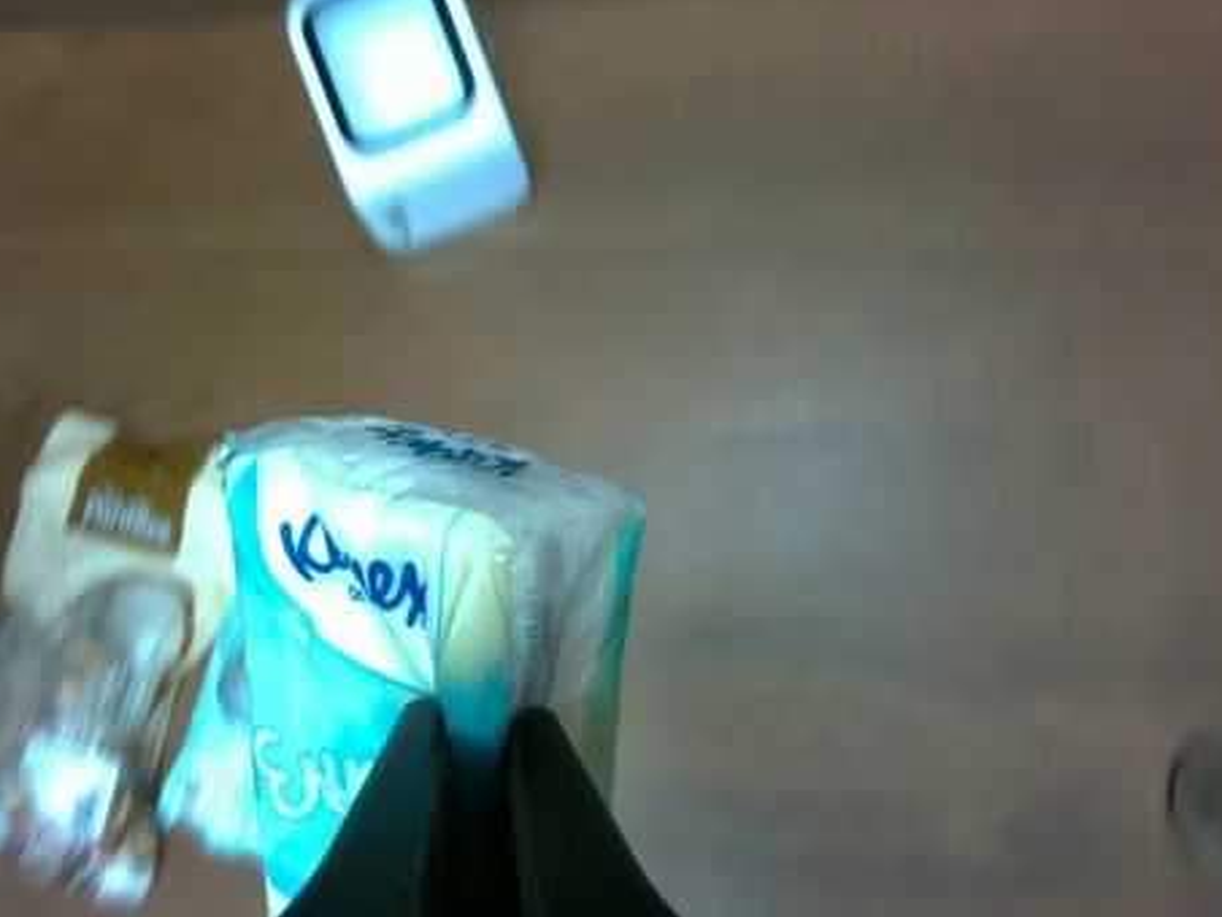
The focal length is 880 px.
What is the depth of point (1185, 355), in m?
0.394
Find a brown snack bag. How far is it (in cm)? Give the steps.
Position in the image: (20, 774)
Edge pixels: (6, 850), (150, 444)
Span in pixels = √((150 - 6)² + (850 - 444)²) = 431 px
Actual span ≈ 21.5 cm
Distance from the camera = focal length × actual span / span in pixels = 880 × 21.5 / 431 = 43.9 cm
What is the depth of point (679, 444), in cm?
43.6
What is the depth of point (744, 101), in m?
0.470
